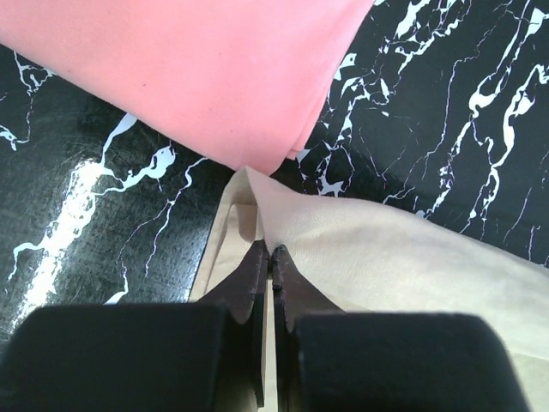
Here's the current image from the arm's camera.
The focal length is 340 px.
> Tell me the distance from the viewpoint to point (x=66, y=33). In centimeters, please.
14.4 centimeters.
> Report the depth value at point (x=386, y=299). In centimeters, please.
20.4 centimeters.
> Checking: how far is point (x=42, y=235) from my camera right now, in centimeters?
18.2 centimeters.
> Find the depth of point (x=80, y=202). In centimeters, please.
18.4 centimeters.
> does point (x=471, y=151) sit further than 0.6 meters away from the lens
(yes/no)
No.
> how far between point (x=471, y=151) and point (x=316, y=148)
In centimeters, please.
13.7 centimeters.
